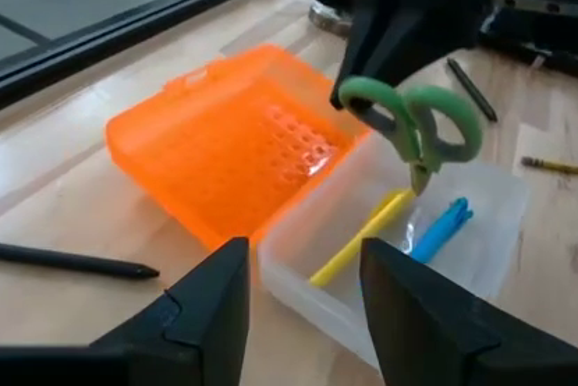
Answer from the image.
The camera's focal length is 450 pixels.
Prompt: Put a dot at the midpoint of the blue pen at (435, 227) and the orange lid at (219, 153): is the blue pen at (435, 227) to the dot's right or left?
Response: right

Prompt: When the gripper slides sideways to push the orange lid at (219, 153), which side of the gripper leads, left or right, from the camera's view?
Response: left

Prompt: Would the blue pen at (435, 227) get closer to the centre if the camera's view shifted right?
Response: yes

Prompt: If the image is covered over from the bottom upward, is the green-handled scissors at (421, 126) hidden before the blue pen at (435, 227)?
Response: no

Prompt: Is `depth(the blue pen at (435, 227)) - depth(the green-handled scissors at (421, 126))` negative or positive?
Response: positive

